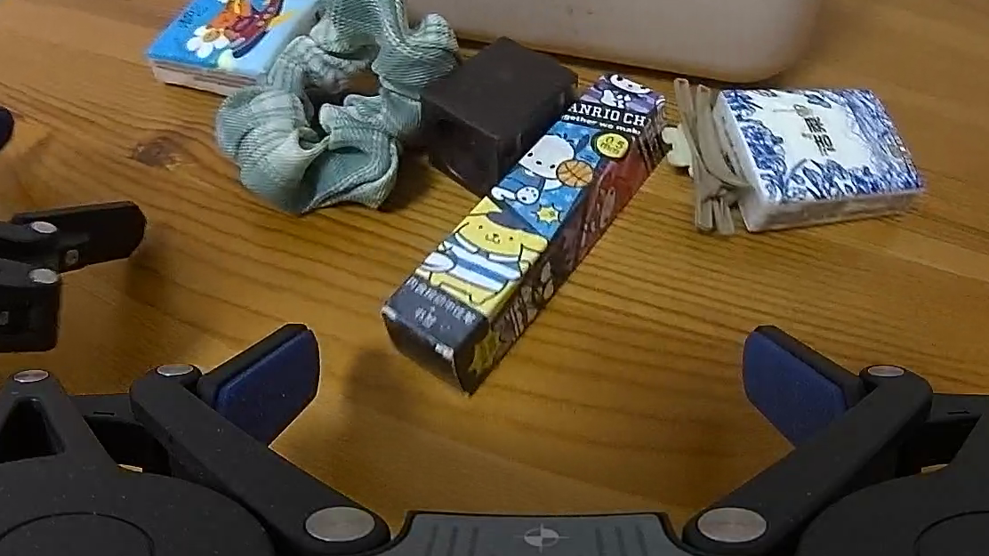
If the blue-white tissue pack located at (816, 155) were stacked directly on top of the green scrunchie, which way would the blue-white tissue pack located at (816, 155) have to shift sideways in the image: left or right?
left
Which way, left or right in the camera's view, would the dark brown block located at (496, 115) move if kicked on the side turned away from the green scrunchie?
left
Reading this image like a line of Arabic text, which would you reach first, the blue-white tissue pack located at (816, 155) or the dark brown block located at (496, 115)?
the blue-white tissue pack
